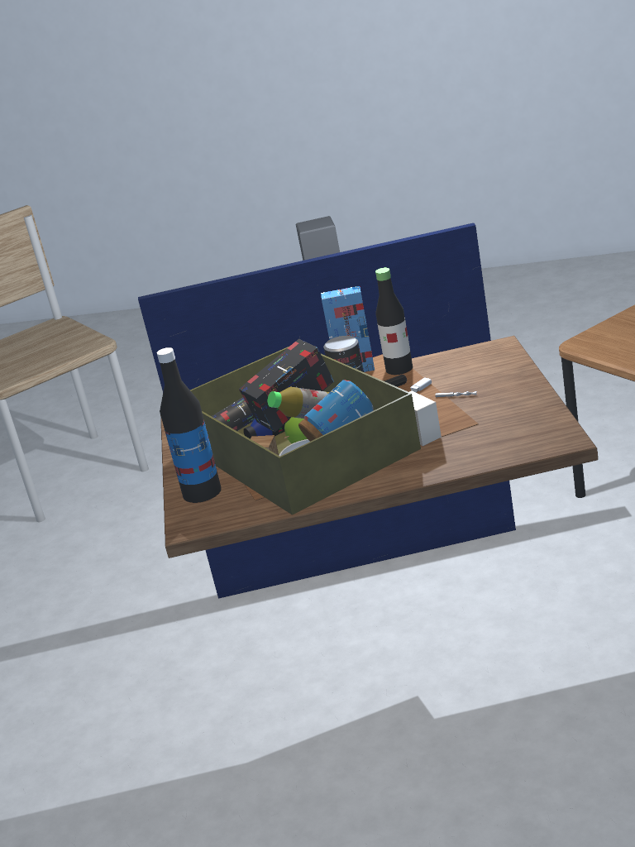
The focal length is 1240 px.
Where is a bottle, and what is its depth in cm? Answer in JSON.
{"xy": [392, 327], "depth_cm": 263.1}
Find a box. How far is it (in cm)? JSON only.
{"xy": [348, 320], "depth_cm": 266.9}
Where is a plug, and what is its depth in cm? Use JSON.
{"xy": [421, 385], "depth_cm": 259.1}
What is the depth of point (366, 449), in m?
2.296
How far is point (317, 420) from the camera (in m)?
2.306
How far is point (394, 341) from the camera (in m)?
2.646
